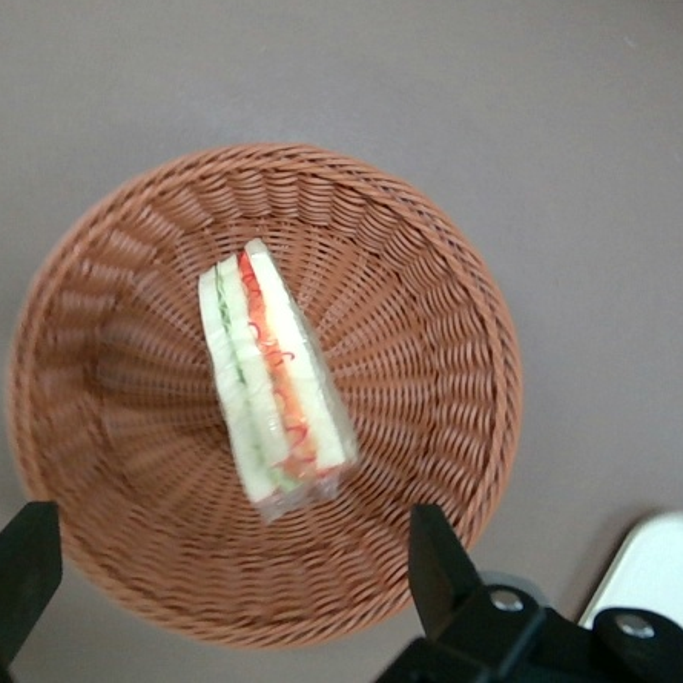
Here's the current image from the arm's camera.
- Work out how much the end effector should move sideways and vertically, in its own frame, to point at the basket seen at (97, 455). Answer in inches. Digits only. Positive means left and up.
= [4.1, -2.6]
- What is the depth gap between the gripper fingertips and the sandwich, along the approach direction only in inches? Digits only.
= 4.9
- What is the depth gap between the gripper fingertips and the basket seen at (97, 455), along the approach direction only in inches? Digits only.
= 8.0
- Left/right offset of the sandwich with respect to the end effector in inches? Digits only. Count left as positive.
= -0.3
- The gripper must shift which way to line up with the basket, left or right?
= left
